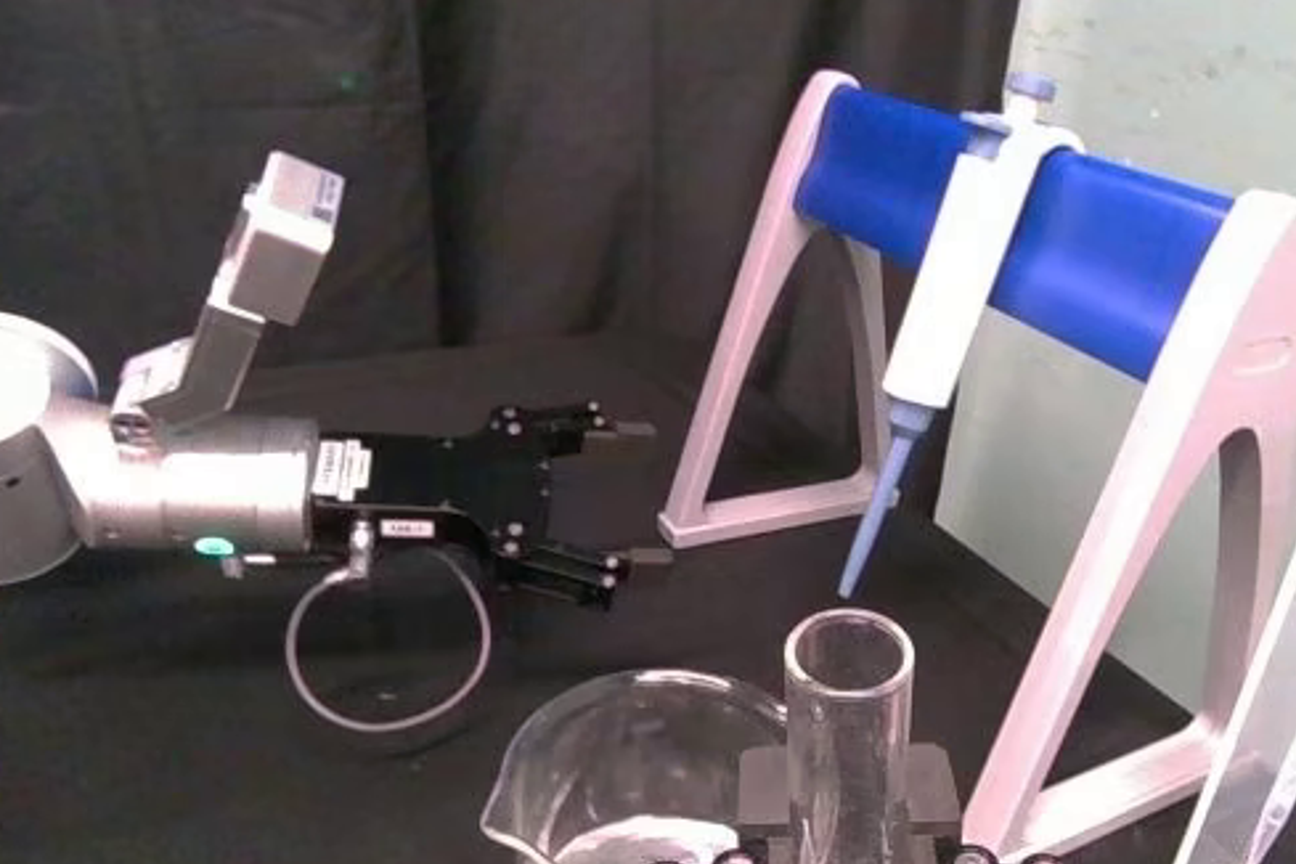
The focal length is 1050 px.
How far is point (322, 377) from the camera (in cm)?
79.9
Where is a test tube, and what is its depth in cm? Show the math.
Pixel: (846, 653)
Opposite edges: (791, 799), (905, 799)
Apparent span = 905 - 791 = 114 px
Physical span ≈ 1.5 cm
Depth = focal length × physical span / apparent span = 1050 × 1.5 / 114 = 13.8 cm
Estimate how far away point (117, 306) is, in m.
0.749
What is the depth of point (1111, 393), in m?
0.913
